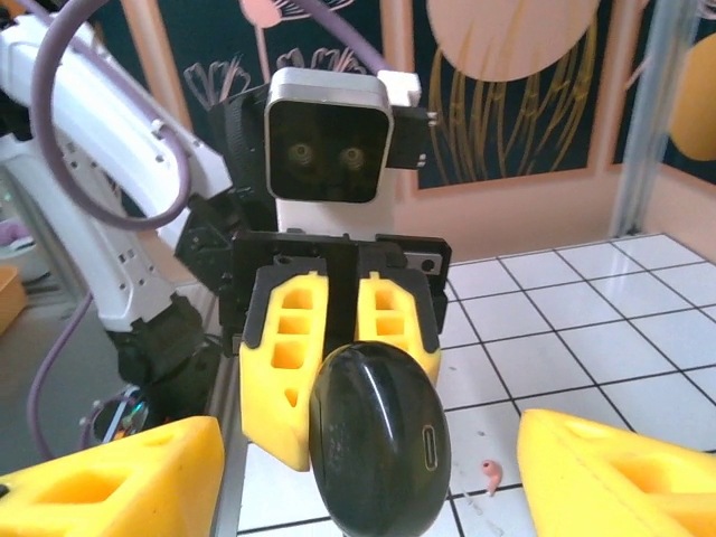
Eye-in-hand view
> In the actual world, the surface at (624, 468) is how far from the surface at (454, 263)?
27.5 inches
> How far is the surface at (624, 468) from where the picture was taken?
2.7 inches
> Range to the surface at (173, 189)?
11.4 inches
> How far are the surface at (327, 253) and the surface at (173, 189) from each other?
6.2 inches
> What is the depth value of the surface at (115, 29)?
23.8 inches
> Determine whether the surface at (489, 309) or the surface at (454, 263) is closer to the camera.
The surface at (489, 309)
> Please determine how far apart the surface at (100, 363) and the surface at (115, 29) are.
18.4 inches
> Please tell me the depth of the surface at (100, 363) as seen from the camera.
24.8 inches
